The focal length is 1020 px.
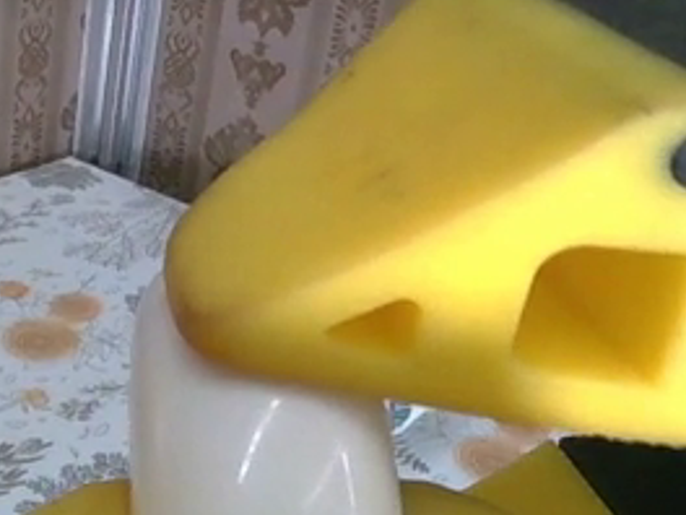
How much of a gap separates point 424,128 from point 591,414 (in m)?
0.022

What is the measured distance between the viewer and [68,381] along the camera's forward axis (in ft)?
1.633

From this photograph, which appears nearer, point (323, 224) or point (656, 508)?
point (323, 224)

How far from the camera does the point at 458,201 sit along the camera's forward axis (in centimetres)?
6.3

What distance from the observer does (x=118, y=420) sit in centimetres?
47.8

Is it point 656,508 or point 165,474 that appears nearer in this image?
point 165,474

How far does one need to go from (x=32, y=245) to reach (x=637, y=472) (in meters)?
0.535

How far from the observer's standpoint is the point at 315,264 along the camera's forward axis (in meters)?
0.068

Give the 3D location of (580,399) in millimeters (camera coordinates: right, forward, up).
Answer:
(16, 69, -9)

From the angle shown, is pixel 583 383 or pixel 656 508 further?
pixel 656 508

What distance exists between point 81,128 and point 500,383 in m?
0.759

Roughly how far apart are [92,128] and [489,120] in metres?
0.756

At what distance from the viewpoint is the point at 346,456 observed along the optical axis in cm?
7.0

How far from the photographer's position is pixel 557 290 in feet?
0.248

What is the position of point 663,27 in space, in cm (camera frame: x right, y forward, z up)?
(2.2, 7.1, 1.6)

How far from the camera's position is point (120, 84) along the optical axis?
777mm

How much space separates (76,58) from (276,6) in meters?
0.167

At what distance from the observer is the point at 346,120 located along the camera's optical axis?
7.8 cm

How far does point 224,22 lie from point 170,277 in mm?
687

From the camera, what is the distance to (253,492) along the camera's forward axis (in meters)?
0.068

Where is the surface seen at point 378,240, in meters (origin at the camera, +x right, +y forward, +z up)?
(0.002, 0.065, 0.001)
